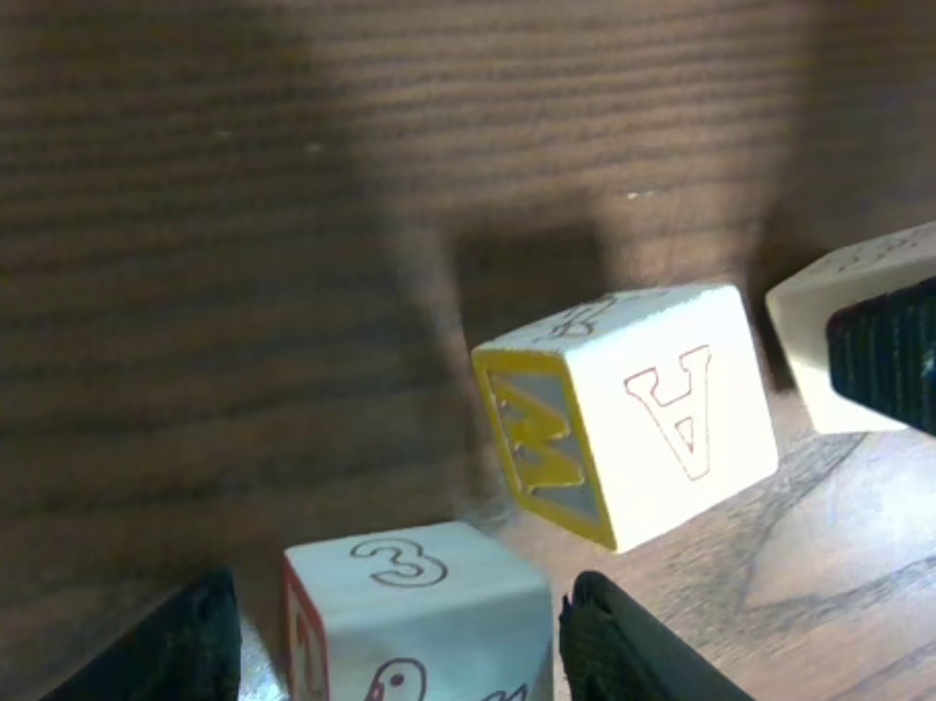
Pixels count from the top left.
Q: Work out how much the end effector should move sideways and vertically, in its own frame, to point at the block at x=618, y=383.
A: Go 29 millimetres to the right and 32 millimetres up.
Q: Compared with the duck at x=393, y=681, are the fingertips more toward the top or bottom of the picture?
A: The fingertips are closer to the top edge than the duck at x=393, y=681.
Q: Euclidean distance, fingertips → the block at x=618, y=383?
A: 44 millimetres away.
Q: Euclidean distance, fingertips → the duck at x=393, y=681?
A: 19 millimetres away.
